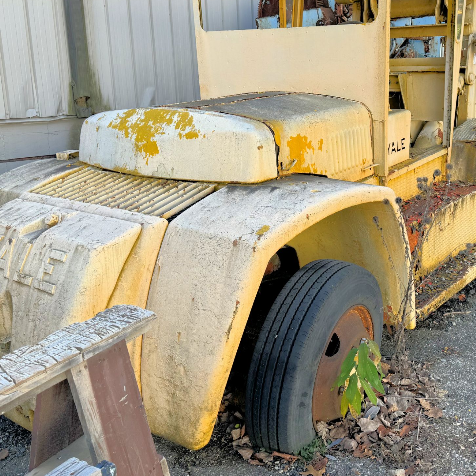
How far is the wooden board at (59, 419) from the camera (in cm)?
157.0
